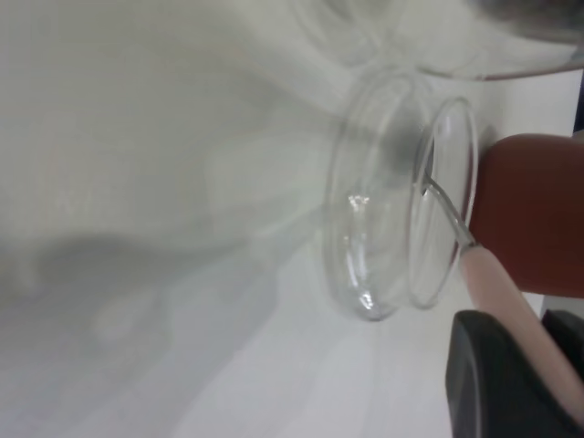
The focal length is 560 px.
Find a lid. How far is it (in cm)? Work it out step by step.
Location: (390, 242)
Edges: (366, 319), (427, 88)
Apparent size = sqrt((427 - 366)**2 + (319 - 88)**2) = 239 px
Real size ~ 9.8 cm
Depth = focal length * real size / apparent size = 560 * 9.8 / 239 = 23.0 cm
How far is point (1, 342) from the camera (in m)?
0.089
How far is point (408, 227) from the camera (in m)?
0.244
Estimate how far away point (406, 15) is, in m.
0.202
